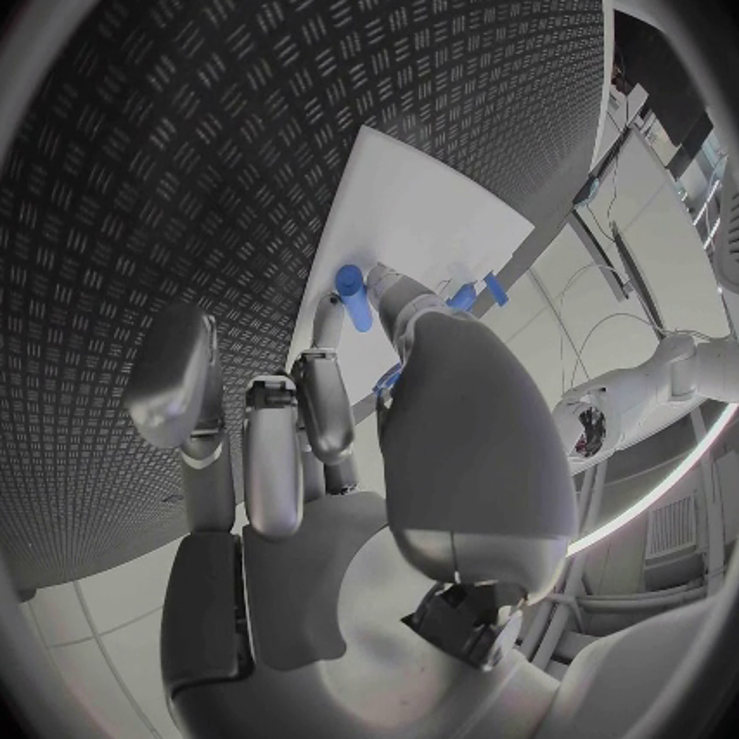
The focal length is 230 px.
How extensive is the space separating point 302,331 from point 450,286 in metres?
0.140

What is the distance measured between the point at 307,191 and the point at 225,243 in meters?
0.031

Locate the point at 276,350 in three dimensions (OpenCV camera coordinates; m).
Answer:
(-0.058, -0.009, 0.136)

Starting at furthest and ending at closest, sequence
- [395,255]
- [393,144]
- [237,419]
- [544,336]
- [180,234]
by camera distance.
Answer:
[544,336]
[237,419]
[395,255]
[393,144]
[180,234]

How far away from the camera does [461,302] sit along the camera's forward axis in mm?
206

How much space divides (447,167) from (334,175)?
0.064m

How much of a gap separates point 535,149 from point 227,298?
0.226m

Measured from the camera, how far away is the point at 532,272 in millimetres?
1368

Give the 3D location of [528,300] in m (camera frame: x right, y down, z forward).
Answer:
(1.184, -0.400, 1.459)

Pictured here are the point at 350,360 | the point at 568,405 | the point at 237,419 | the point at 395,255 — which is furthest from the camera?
the point at 568,405

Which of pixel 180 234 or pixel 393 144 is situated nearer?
pixel 180 234

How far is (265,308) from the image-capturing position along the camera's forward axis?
0.335 feet

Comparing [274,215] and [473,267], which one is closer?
[274,215]

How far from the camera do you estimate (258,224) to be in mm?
67

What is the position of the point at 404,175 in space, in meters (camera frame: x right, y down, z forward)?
(0.015, -0.067, 0.086)

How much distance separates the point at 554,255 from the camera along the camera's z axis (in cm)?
122.4

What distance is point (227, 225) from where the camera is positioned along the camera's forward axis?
5.9 centimetres

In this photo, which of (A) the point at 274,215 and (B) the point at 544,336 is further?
(B) the point at 544,336

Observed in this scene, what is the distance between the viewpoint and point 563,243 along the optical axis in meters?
1.151

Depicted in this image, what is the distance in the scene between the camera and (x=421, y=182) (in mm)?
95

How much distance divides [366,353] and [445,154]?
17.9 cm

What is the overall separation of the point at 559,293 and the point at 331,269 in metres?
1.803

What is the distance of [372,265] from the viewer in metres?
0.122
